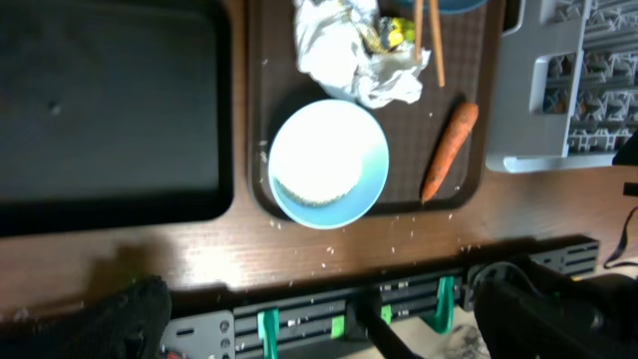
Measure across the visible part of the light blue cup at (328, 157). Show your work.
True size ≈ 12.1 cm
Endpoints: (328, 100), (328, 228)
Size in pixels = 228 - 100 = 128 px
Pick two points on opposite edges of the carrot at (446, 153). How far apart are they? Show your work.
True size ≈ 12.7 cm
Endpoints: (422, 202), (471, 103)
Size in pixels = √((471 - 422)² + (202 - 103)²) = 110 px
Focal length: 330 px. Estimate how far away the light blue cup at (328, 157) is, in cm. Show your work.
Distance from the camera = focal length · true size / size in pixels = 330 · 12.1 / 128 = 31.2 cm
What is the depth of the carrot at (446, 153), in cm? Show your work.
Distance from the camera = focal length · true size / size in pixels = 330 · 12.7 / 110 = 38.1 cm
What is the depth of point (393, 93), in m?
0.305
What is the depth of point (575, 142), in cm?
46.6
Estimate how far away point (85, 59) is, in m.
0.253
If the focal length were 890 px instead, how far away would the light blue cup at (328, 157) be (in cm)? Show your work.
Distance from the camera = focal length · true size / size in pixels = 890 · 12.1 / 128 = 84.1 cm
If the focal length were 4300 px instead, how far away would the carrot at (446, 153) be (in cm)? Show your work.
Distance from the camera = focal length · true size / size in pixels = 4300 · 12.7 / 110 = 496.5 cm
